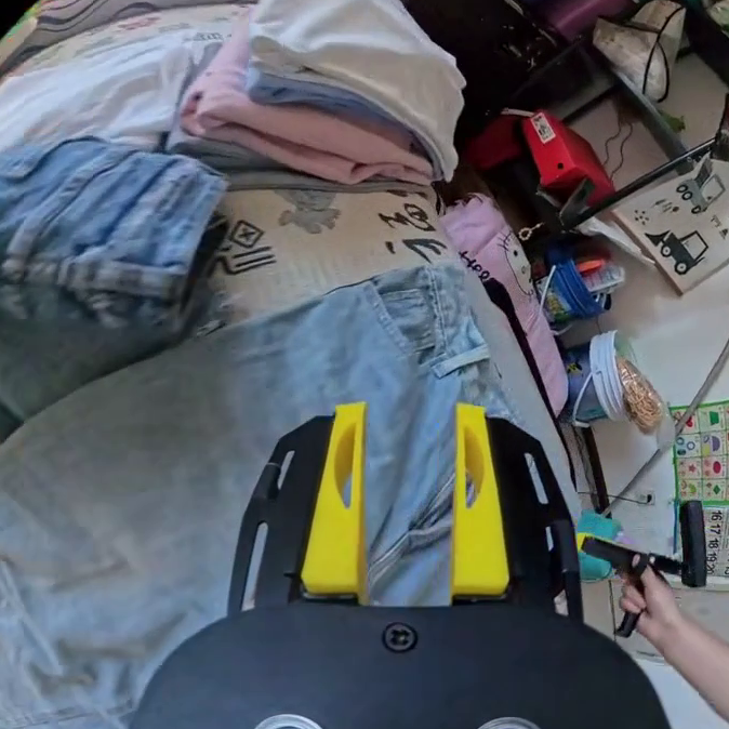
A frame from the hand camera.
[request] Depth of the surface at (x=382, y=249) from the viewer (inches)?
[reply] 17.5 in
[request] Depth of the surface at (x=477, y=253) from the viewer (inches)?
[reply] 32.9 in
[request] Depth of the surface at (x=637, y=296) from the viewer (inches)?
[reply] 36.7 in
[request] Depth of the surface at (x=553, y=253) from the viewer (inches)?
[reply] 38.5 in
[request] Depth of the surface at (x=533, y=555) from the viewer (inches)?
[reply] 2.2 in
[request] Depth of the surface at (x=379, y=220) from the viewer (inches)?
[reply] 18.1 in
